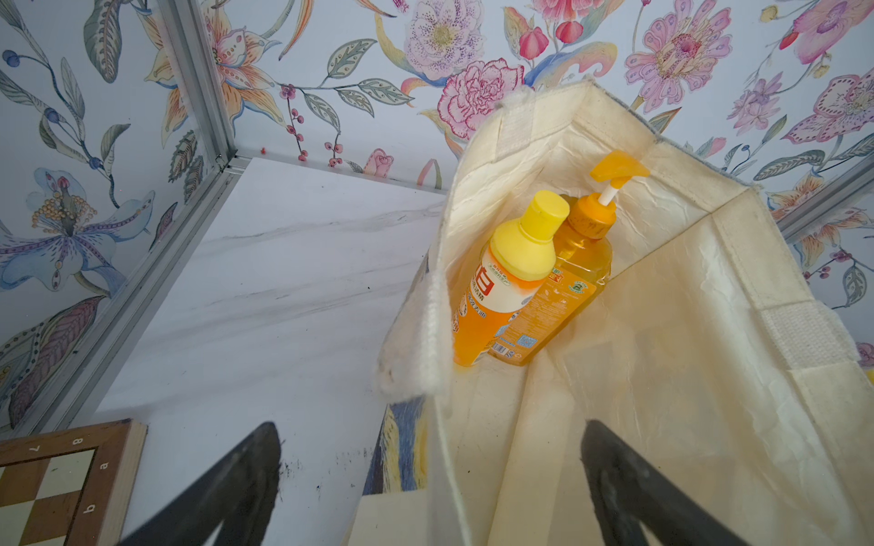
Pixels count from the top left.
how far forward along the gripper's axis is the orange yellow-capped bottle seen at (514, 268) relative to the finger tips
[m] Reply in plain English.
Along the tool axis, the orange yellow-capped bottle seen at (514, 268) sits beyond the tool tip by 0.146 meters.

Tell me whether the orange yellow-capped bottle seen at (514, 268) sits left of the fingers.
no

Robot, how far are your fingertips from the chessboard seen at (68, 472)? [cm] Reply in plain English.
Straight-line range from the fingertips to the chessboard seen at (68, 472): 32.0 centimeters.

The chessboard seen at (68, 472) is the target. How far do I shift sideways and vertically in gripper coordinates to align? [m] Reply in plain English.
The in-plane displacement from the gripper axis to the chessboard seen at (68, 472) amounts to 0.274 meters left and 0.146 meters down.

